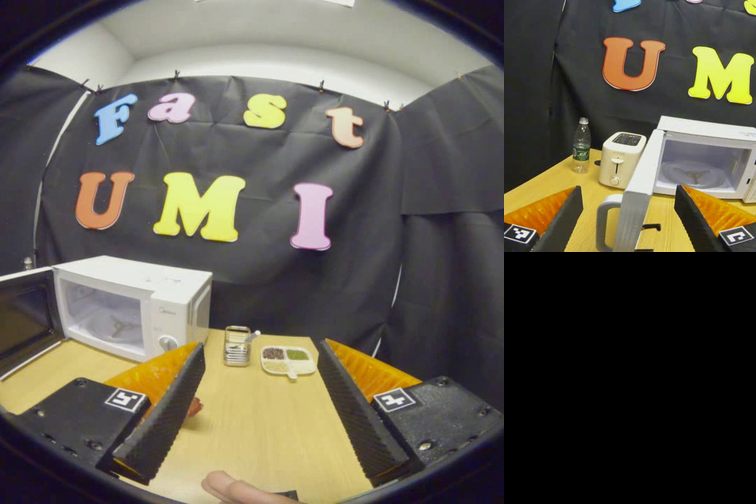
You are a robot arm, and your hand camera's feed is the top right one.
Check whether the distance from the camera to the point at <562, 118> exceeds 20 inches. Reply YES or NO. YES
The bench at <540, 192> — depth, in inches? 19.2
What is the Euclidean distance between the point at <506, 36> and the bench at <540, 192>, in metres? 0.740
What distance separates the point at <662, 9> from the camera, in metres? 0.878
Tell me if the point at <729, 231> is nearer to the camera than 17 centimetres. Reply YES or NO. YES
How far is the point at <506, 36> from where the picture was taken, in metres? 0.647
